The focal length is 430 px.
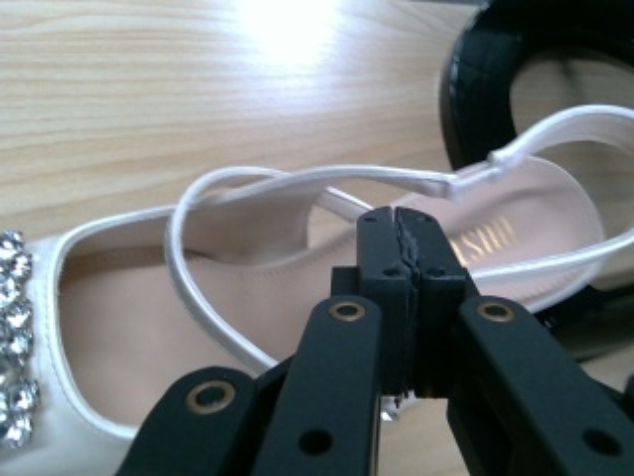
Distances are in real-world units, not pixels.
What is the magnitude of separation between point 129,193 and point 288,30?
12.6 centimetres

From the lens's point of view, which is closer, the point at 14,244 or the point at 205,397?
the point at 205,397

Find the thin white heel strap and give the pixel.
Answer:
(327,183)

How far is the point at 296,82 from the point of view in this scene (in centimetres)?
22.2

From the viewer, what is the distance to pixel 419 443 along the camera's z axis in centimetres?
16.2

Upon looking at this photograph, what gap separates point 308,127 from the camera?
212 mm

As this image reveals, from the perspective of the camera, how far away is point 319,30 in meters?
0.241

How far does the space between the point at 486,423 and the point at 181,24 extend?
22.5 centimetres

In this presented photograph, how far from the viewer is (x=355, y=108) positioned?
0.224m

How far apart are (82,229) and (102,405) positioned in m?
0.063

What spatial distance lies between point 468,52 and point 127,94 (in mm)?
183

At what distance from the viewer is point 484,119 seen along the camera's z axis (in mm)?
225

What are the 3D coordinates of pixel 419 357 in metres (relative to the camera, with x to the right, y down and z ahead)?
(0.021, 0.024, 0.085)

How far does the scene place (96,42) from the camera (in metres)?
0.205

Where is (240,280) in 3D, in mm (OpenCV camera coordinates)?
(-31, 17, 179)

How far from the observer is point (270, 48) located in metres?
0.227

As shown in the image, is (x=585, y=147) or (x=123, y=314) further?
(x=585, y=147)

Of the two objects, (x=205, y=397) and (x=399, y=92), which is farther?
(x=399, y=92)
